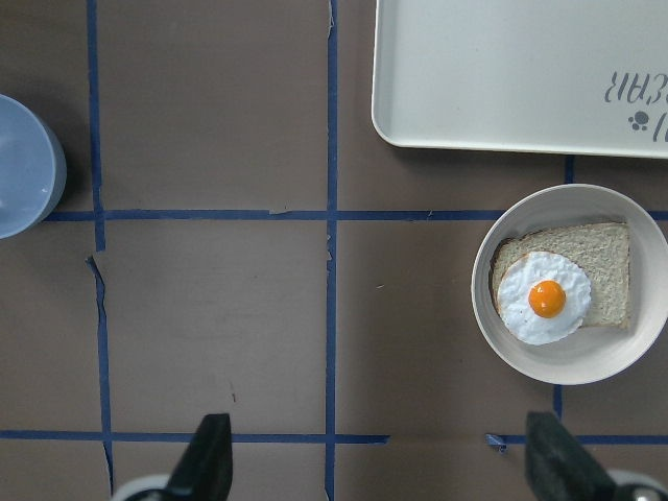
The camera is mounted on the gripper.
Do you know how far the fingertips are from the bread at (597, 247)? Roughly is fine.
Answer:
16 inches.
